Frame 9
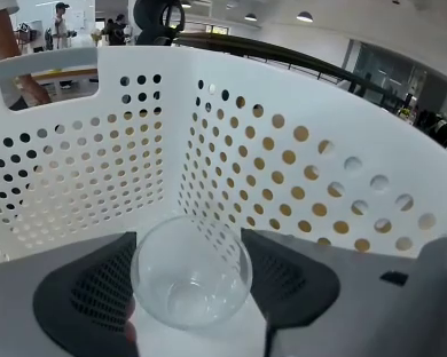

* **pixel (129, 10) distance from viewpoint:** 2.7m
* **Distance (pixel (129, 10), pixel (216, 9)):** 3.4m
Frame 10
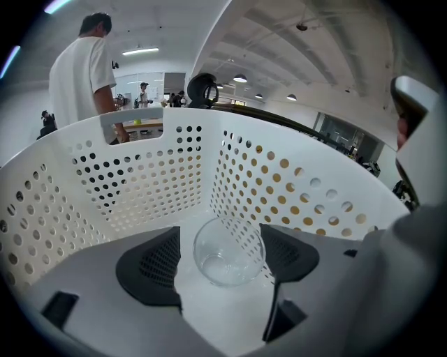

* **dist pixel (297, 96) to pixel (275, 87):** 1.6m
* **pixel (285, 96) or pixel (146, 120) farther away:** pixel (285, 96)
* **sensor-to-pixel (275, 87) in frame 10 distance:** 5.1m
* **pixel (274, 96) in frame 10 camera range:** 5.4m
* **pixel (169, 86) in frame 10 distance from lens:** 3.4m
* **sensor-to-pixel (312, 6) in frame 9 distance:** 4.0m
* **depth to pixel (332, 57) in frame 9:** 4.6m
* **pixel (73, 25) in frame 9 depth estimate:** 2.1m
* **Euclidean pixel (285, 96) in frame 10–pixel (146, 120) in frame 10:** 7.3m
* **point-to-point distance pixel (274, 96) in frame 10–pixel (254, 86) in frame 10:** 1.4m
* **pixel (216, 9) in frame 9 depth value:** 4.5m
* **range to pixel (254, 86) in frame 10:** 5.3m
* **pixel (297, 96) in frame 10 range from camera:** 4.3m
